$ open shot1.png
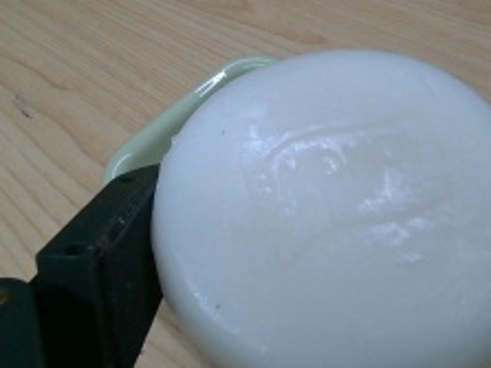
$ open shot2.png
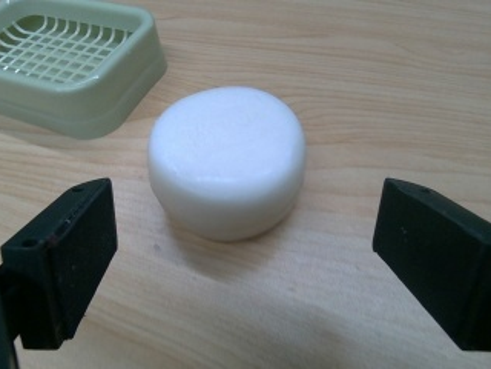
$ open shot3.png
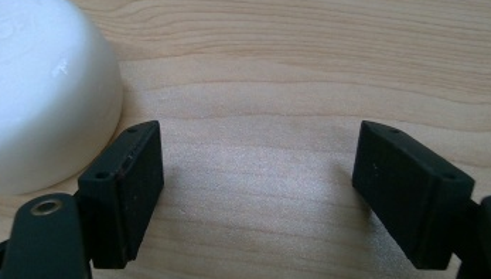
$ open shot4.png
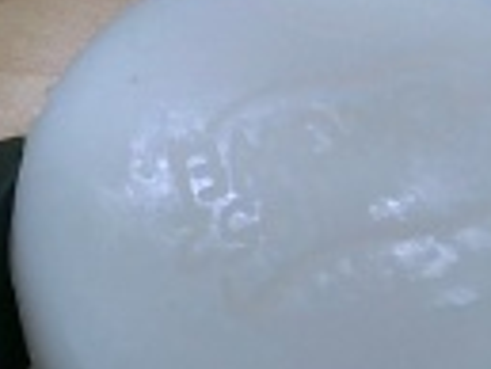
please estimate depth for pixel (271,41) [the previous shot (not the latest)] Approx. 13.6 cm.
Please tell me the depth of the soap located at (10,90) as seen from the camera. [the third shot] Approx. 7.8 cm.
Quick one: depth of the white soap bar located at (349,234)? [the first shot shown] Approx. 7.1 cm.
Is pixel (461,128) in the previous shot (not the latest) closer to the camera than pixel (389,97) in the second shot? Yes.
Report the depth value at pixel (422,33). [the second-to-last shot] Approx. 14.1 cm.
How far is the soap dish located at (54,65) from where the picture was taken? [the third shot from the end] Approx. 19.5 cm.
